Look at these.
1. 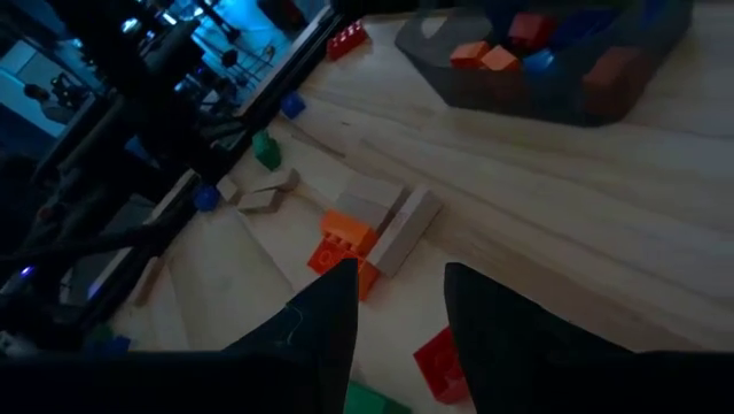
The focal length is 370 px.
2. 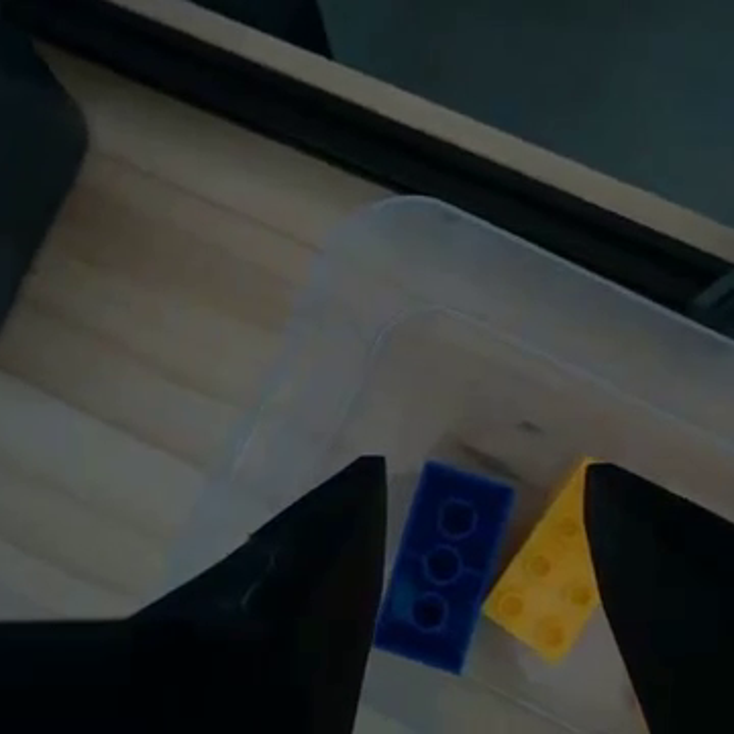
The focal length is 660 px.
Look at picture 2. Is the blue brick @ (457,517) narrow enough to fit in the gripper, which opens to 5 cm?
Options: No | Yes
Yes
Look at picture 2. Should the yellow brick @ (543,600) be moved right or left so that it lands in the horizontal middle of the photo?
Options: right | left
left
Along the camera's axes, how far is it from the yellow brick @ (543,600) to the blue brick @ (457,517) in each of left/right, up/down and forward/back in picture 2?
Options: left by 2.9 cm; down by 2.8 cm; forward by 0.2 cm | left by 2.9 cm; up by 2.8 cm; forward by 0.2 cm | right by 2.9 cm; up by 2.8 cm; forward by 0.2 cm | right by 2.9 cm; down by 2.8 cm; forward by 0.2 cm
left by 2.9 cm; up by 2.8 cm; forward by 0.2 cm
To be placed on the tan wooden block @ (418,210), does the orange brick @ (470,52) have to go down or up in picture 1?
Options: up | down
down
